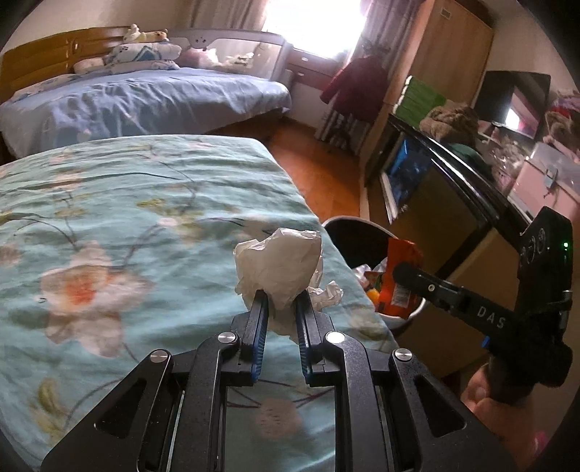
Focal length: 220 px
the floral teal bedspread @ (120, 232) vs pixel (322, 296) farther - the floral teal bedspread @ (120, 232)
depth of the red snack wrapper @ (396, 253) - 168mm
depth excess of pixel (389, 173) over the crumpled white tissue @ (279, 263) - 955mm
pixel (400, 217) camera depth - 661mm
